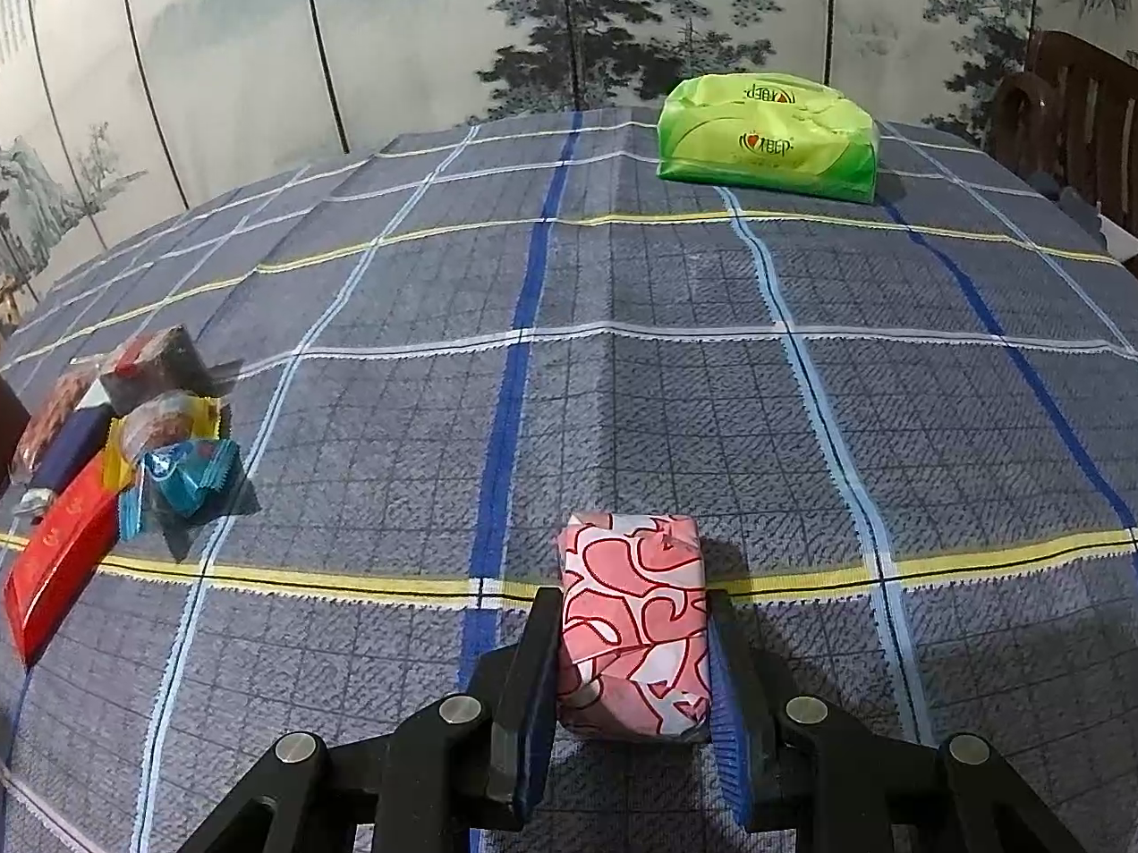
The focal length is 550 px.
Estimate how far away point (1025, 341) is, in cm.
19.6
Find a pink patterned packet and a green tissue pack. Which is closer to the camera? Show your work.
Pink patterned packet: pixel (634, 581), depth ~ 11.1 cm
Green tissue pack: pixel (759, 129), depth ~ 27.2 cm
Compare the depths: 11.1 < 27.2
Closer to the camera: pink patterned packet
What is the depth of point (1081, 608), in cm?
11.5
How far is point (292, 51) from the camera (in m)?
0.70
